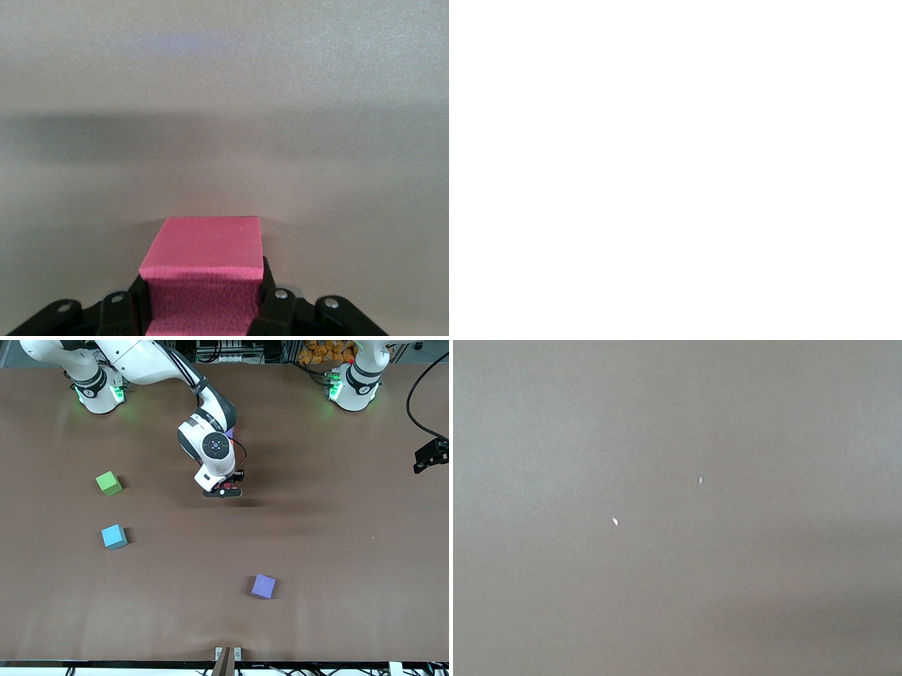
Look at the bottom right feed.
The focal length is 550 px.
Say the depth of point (770, 612). (in inches)
=> 23.3 inches
Depth reading at point (640, 477) in inches?
=> 23.1 inches
Point (826, 406) is how far from point (850, 454) in inches?
=> 2.2 inches
